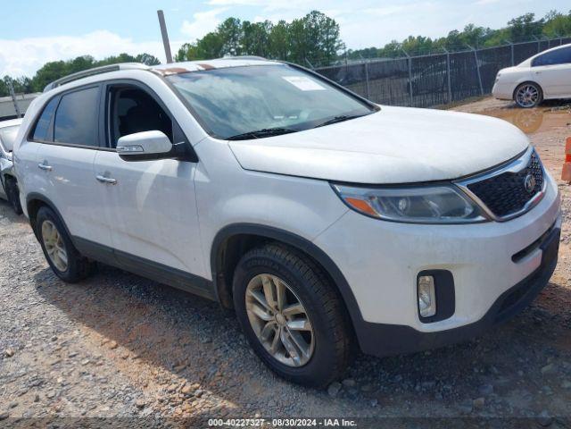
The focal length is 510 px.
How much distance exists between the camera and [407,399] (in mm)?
2680

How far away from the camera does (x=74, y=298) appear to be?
4602mm

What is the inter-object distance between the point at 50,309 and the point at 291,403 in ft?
8.68

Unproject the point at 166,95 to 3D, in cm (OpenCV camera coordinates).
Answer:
(-76, -76, 324)

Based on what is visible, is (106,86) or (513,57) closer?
(106,86)

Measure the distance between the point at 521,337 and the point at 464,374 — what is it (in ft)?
1.66

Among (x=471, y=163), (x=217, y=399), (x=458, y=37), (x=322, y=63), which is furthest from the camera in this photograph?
(x=458, y=37)

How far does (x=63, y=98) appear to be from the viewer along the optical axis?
14.6ft

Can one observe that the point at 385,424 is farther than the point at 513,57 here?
No

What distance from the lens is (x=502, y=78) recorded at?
13.9 meters

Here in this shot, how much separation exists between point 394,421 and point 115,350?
6.65ft

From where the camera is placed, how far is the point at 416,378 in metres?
2.83

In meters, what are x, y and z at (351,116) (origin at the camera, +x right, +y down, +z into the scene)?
(0.44, -0.66, 3.45)

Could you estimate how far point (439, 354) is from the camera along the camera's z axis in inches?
118

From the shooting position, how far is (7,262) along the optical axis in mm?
5980

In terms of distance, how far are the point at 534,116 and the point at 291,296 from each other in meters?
11.9

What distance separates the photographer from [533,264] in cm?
248

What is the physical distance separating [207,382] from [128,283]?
6.57 ft

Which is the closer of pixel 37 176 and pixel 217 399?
pixel 217 399

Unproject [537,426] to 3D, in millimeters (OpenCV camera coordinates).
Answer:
(1175, 988, 2375)

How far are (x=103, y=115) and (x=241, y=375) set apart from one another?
2.20m

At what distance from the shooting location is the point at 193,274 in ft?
10.6

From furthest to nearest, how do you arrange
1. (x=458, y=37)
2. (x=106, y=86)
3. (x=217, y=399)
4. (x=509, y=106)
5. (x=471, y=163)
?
(x=458, y=37) > (x=509, y=106) > (x=106, y=86) > (x=217, y=399) > (x=471, y=163)
